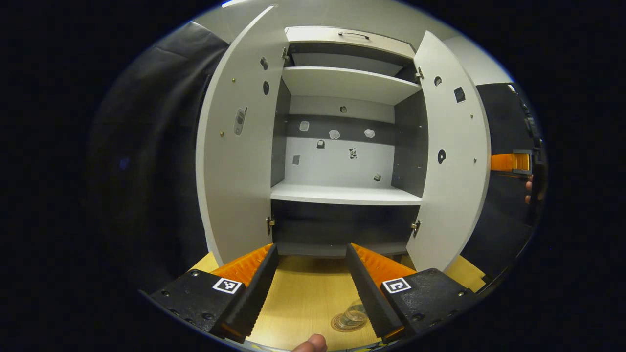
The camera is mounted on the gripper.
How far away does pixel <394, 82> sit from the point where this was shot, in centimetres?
38.3 centimeters
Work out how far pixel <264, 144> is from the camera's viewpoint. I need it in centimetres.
33.4 centimeters
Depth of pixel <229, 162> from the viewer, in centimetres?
20.1 centimeters
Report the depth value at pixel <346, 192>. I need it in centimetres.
50.2 centimeters
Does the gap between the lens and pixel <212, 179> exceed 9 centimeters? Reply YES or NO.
YES
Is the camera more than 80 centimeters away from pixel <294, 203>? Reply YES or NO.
NO
